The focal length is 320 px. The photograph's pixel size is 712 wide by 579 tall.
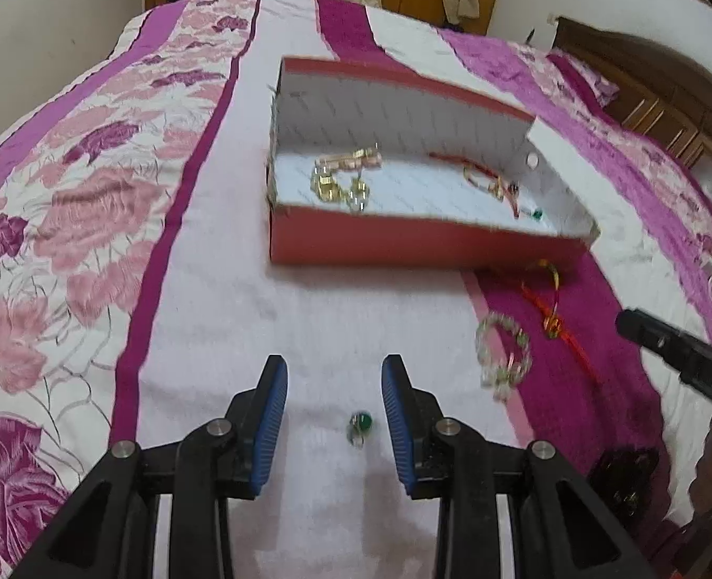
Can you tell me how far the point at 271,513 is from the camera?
0.360ft

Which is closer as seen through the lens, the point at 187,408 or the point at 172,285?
the point at 187,408

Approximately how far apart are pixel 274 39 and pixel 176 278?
786 mm

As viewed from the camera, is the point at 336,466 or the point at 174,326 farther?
the point at 174,326

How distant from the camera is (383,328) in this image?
17.8cm

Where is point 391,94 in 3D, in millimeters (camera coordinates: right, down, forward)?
(35, -178, 257)

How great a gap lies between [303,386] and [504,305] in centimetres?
14.6

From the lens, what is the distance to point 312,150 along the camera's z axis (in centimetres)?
27.9

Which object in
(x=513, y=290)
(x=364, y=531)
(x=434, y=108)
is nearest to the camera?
(x=364, y=531)

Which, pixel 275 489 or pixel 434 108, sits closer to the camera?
pixel 275 489

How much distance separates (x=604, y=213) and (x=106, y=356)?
546 mm

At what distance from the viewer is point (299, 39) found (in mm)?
655

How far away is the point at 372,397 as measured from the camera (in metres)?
0.15

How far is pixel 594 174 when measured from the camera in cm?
45.5

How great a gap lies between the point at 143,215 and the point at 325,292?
148 millimetres

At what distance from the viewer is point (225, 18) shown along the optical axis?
670mm

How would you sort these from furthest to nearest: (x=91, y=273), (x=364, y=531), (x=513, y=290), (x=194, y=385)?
(x=513, y=290), (x=91, y=273), (x=194, y=385), (x=364, y=531)

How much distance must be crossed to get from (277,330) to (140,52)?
88.8 centimetres

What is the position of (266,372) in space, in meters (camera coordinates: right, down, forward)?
(-0.031, 0.029, 0.107)

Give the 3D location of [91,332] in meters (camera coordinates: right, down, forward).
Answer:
(-0.145, 0.025, 0.134)

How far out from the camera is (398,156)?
303 mm

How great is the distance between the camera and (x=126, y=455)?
5.7cm

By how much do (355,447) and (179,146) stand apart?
0.28 meters
